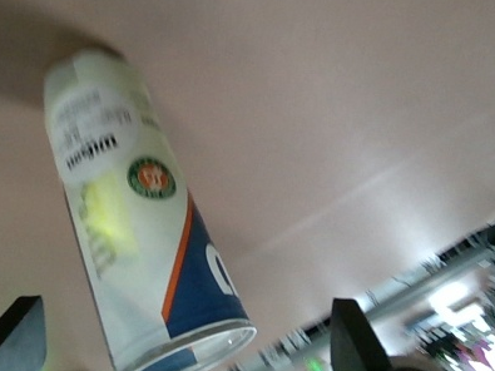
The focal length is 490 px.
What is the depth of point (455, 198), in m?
1.02
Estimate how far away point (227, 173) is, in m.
0.55
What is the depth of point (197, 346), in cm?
26.6
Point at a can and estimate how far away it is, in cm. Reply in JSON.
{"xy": [173, 318], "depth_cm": 23.2}
